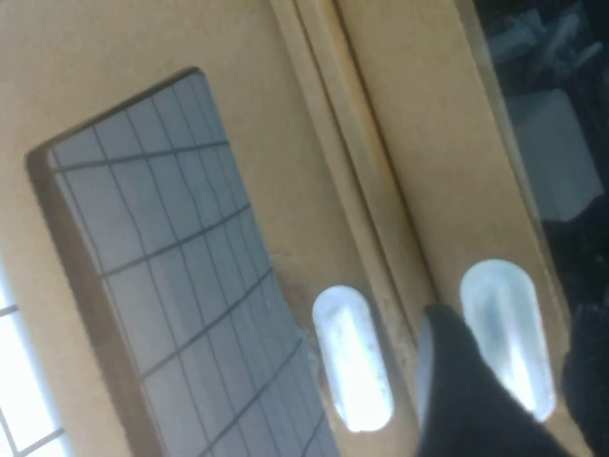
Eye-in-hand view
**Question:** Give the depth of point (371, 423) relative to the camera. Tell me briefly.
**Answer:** It's about 6.2 inches away.

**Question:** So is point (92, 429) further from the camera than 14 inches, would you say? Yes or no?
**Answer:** no

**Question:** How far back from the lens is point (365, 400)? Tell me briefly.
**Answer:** Depth: 6.2 inches.

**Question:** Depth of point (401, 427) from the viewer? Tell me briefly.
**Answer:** Maybe 6.2 inches.

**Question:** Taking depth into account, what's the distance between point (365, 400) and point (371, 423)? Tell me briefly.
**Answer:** They're about 0.3 inches apart.

